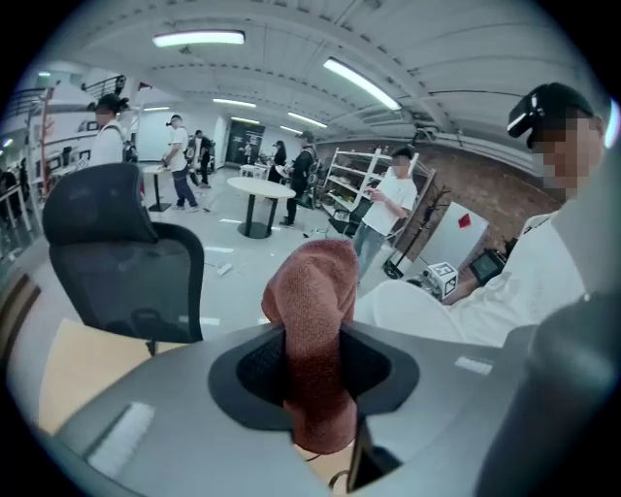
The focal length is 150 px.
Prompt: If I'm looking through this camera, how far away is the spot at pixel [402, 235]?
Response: 259 centimetres

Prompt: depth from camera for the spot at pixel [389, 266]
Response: 258 centimetres

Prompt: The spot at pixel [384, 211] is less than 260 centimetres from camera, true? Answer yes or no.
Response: yes

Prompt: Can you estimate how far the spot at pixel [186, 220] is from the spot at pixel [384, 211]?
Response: 282 centimetres

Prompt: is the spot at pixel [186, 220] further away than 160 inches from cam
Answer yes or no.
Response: no

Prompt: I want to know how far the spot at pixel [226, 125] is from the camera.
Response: 437 centimetres

